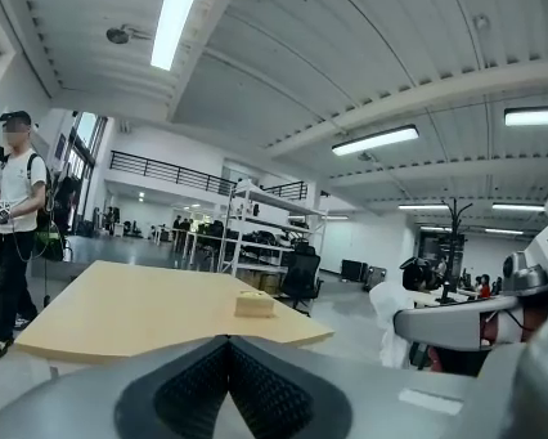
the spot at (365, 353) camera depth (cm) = 193
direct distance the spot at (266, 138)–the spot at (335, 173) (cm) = 185
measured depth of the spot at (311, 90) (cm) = 212
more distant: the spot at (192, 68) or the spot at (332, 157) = spot at (332, 157)
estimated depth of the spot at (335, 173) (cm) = 441
